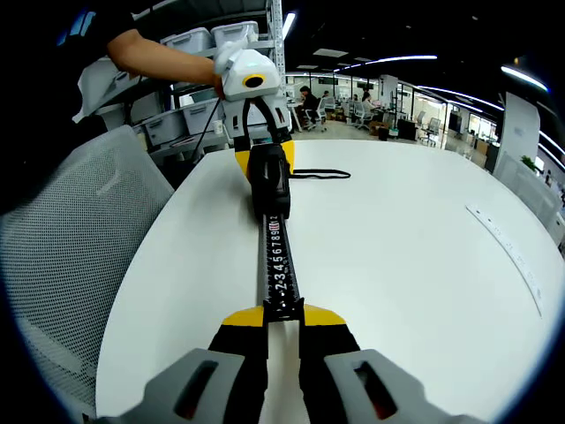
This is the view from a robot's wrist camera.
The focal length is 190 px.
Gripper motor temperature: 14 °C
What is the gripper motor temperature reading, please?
14 °C
From this vantage point, how far off is the black tape measure near [269, 185]? Report lengths in cm. Just the number.
20.2
Which is closest to the camera between the point near [278, 256] and the white table near [397, 248]?
point near [278, 256]
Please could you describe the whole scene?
A gripper and a second, hand-held device are at opposite ends of an extended tape measure above a white table in an office-like room. A mesh chair stands to the left, near shelves holding plastic bins. People are sitting in the background under bright ceiling lights.
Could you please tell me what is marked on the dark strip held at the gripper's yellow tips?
White numbers and graduation lines
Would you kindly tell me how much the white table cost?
Sorry, the photo can't show its price.
